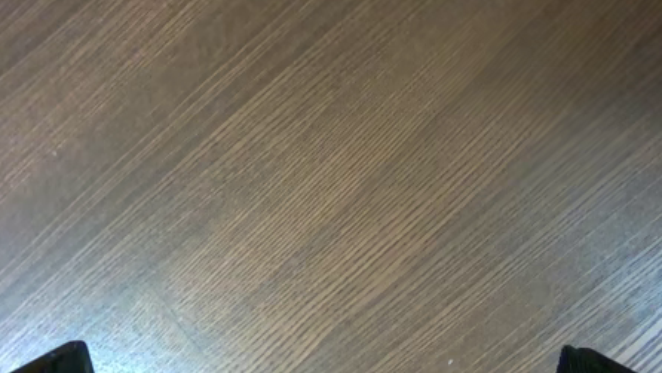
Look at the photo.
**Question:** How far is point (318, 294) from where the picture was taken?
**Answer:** 29.1 centimetres.

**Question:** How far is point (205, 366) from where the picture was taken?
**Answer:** 29.6 centimetres.

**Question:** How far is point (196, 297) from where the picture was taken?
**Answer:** 29.9 centimetres.

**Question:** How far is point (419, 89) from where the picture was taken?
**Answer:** 29.0 centimetres.

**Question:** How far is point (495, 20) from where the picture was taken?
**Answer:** 28.8 centimetres.

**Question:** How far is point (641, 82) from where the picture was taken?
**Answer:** 27.8 centimetres.

